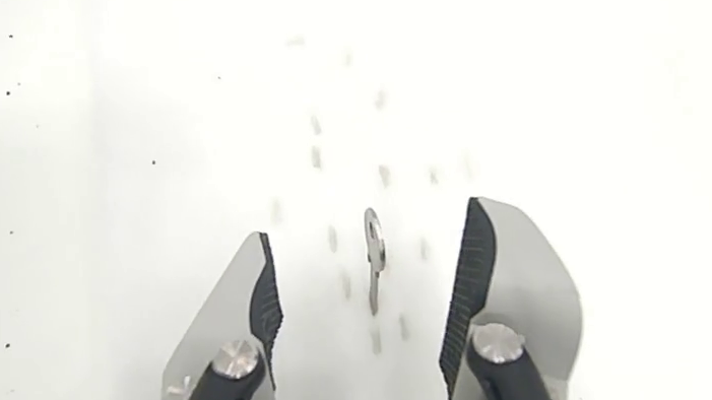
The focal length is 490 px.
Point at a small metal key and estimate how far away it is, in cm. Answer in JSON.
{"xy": [376, 259], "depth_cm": 16.6}
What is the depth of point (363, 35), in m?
0.192
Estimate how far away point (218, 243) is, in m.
0.166
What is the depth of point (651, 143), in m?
0.185
